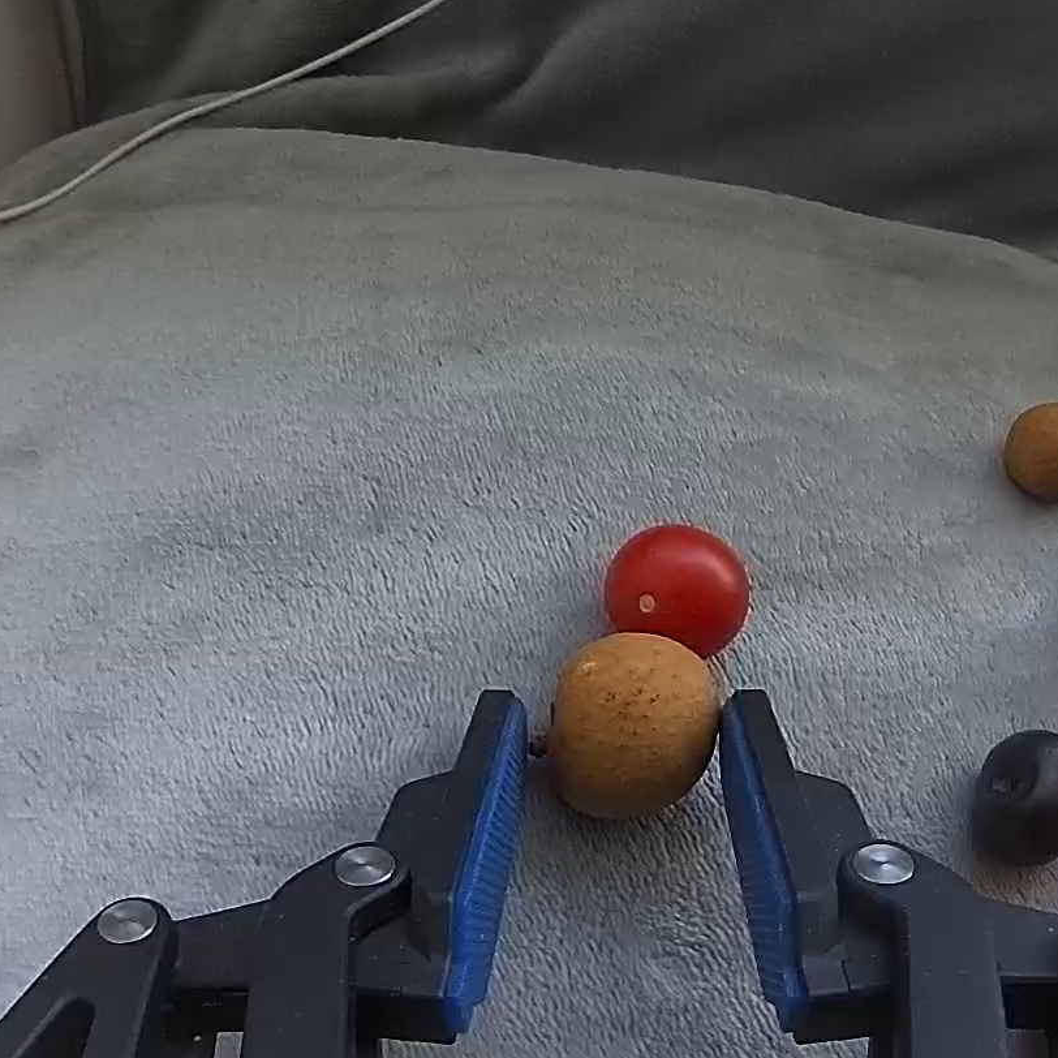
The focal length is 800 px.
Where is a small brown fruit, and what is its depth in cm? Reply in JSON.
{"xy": [636, 702], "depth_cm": 11.5}
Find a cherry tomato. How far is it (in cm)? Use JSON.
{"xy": [679, 585], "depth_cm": 13.3}
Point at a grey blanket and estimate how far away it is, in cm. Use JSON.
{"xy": [166, 520], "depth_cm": 13.9}
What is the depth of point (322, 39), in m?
0.227
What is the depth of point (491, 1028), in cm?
9.8
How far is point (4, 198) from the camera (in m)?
0.185
